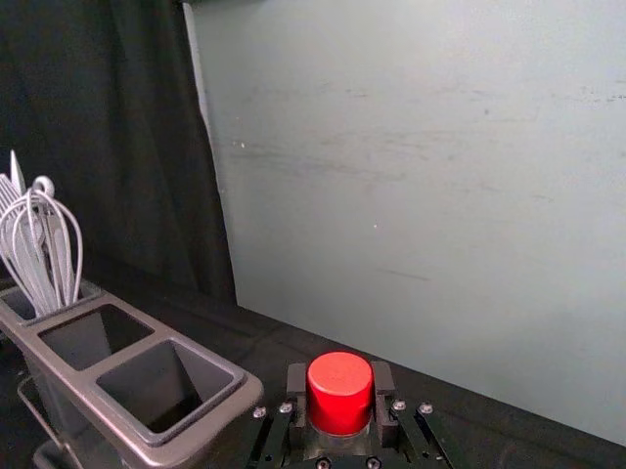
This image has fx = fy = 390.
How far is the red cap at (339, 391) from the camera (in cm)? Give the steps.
Actual span ≈ 3.0 cm
Edge pixels: (339, 352), (339, 435)
Span in the image = 435 - 352 = 83 px
Distance = focal length × actual span / span in the image = 390 × 3.0 / 83 = 14.1 cm
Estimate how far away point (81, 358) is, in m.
0.262
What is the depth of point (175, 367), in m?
0.227
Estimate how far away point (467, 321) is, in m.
0.702
